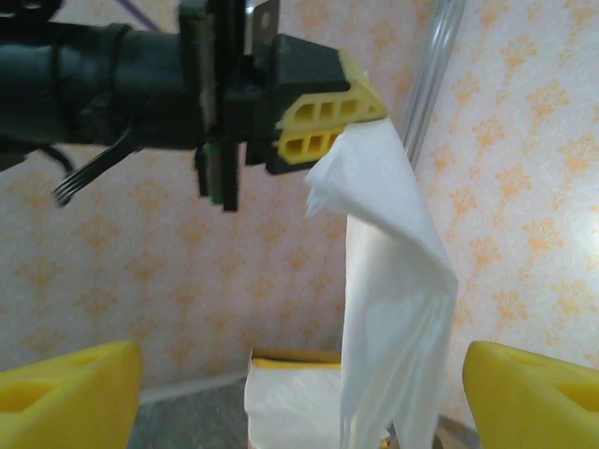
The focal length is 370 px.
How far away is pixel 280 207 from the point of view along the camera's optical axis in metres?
0.668

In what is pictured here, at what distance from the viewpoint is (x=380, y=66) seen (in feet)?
2.114

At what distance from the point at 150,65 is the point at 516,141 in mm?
568

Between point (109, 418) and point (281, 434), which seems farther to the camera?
point (281, 434)

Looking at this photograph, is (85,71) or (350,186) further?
(85,71)

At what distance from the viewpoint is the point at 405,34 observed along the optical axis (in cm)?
64.2

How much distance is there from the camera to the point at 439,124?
2.242 ft

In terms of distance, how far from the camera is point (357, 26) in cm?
59.6

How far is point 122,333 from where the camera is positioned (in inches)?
24.48

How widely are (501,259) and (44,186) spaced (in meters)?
0.679

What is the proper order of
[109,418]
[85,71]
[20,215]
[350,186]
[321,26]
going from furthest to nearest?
[321,26] → [20,215] → [85,71] → [350,186] → [109,418]

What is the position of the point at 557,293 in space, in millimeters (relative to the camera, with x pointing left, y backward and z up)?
(-360, -513, -102)

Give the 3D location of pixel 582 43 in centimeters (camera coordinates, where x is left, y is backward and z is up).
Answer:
(-37.4, -48.6, 23.9)

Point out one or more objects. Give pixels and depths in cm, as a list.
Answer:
- napkin (388,282): 15.1 cm

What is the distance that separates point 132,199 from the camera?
0.542 meters

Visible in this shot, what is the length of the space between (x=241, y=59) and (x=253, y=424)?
0.524m

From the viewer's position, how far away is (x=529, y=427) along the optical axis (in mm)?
68

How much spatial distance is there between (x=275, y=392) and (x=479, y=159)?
1.735 feet
